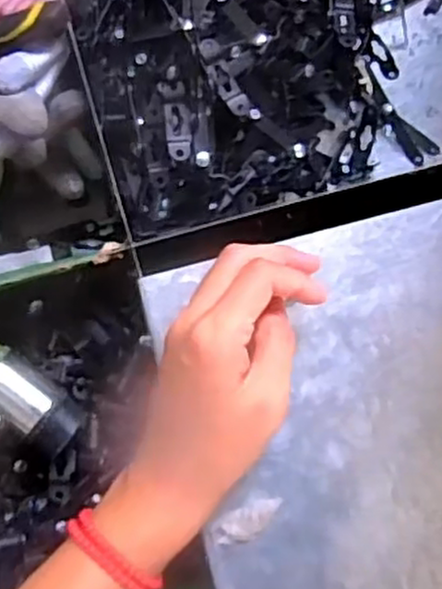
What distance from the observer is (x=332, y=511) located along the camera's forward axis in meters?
0.39

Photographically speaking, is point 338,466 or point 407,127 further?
point 407,127

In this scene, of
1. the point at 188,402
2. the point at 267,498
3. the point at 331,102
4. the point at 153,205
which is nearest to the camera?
the point at 188,402

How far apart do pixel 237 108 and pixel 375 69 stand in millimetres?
143

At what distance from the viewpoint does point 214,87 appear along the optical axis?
0.38 meters

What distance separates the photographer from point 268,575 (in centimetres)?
38.1

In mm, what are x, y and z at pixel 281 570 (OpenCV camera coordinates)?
(30, 136, 383)

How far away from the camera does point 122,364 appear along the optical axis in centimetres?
41.8

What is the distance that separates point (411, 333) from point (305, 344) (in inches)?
2.28

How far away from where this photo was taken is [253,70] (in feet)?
1.29

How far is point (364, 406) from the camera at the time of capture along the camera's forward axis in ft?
1.28

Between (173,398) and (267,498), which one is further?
(267,498)

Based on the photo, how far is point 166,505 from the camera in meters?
0.33

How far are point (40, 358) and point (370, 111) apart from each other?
0.27m

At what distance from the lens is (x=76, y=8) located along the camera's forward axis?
1.342 ft

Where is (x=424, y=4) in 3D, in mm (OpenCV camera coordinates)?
(142, -202, 497)

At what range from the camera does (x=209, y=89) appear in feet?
1.26

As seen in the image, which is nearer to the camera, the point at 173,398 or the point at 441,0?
the point at 173,398

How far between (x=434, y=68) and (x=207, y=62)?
0.20m

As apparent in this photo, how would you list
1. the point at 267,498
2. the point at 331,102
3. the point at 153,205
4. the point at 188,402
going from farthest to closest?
the point at 331,102 → the point at 153,205 → the point at 267,498 → the point at 188,402

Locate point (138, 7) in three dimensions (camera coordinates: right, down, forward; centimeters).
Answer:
(-4.4, -15.4, 38.0)

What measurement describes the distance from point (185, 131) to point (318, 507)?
0.21 metres

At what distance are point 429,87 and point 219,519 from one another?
0.32m
